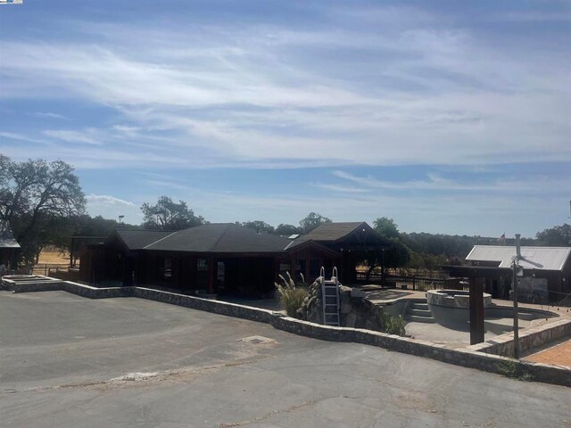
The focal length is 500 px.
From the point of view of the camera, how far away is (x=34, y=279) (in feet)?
87.8

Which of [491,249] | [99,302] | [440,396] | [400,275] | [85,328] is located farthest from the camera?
[400,275]

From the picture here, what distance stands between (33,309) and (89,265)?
12314 millimetres

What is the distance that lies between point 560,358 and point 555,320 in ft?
21.7

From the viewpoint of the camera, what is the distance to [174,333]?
13.2 metres

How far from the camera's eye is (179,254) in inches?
958

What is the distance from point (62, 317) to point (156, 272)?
1209 centimetres

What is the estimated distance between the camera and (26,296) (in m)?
21.8

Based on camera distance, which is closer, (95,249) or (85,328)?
(85,328)

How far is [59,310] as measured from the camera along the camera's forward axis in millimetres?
17328

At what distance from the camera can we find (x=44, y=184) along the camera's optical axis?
39062 mm

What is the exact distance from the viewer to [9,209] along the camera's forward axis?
122 feet

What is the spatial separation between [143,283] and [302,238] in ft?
32.8

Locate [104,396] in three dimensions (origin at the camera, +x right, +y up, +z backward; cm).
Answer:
(-262, -265, -725)

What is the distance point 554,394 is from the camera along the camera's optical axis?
7.93 m

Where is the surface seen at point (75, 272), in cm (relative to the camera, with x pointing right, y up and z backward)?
(-1355, -377, -3219)

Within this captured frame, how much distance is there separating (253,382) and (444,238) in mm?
72410

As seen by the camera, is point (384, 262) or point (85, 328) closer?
point (85, 328)

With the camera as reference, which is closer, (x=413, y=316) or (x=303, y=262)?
(x=413, y=316)

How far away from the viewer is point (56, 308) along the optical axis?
58.3 ft

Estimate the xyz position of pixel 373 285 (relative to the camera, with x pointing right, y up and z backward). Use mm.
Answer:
(5731, -4684, -32562)

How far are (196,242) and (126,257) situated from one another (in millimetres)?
6089

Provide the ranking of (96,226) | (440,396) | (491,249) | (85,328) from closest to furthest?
(440,396) → (85,328) → (491,249) → (96,226)
